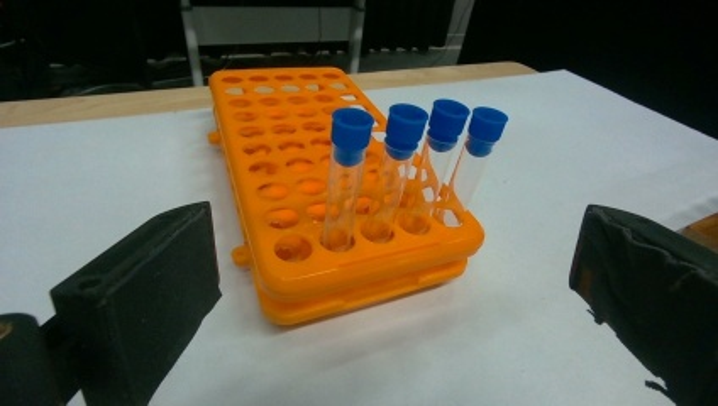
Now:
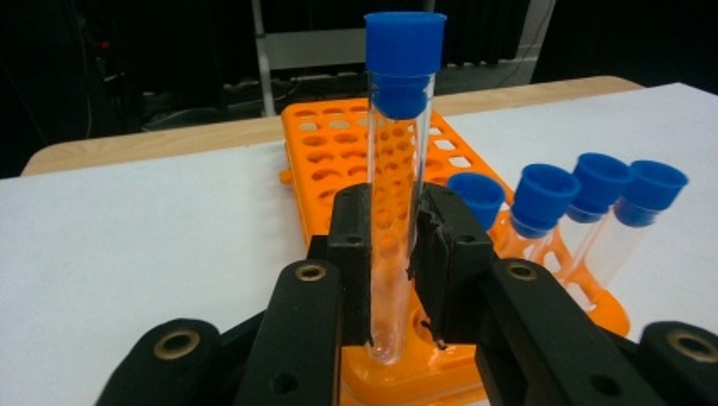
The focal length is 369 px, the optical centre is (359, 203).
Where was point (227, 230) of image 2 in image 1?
[158, 185]
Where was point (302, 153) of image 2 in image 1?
[229, 113]
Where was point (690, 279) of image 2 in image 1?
[546, 217]
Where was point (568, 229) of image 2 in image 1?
[432, 158]
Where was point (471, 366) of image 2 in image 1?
[364, 266]
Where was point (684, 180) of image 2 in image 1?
[506, 118]
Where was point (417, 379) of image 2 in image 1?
[321, 276]
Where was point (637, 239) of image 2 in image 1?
[482, 167]
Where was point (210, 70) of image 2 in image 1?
[131, 42]
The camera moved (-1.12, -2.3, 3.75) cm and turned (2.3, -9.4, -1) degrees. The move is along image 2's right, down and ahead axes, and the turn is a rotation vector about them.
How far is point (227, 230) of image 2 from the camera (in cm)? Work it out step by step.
Same point in image 1: (158, 185)
Lens distortion: small
With the camera's turn undone = (158, 185) rotated by (-2.3, 9.4, 1) degrees = (231, 198)
Parallax in y = 198 - 230 = -32 px
Pixels from centre = 198 - 203 = -5 px
Depth = (focal length · move down - pixels from centre · move ahead) / parallax = (369 · (-2.3) - (-5) · 3.75) / (-32) = (-848.7 - (-18.75)) / (-32) = -829.95 / (-32) = 25.9 cm
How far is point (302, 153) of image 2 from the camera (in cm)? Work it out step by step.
Same point in image 1: (229, 113)
Lens distortion: small
With the camera's turn undone = (229, 113) rotated by (-2.3, 9.4, 1) degrees = (296, 130)
Parallax in y = 130 - 153 = -23 px
Pixels from centre = 130 - 203 = -73 px
Depth = (focal length · move down - pixels from centre · move ahead) / parallax = (369 · (-2.3) - (-73) · 3.75) / (-23) = (-848.7 - (-273.75)) / (-23) = -574.95 / (-23) = 25.0 cm
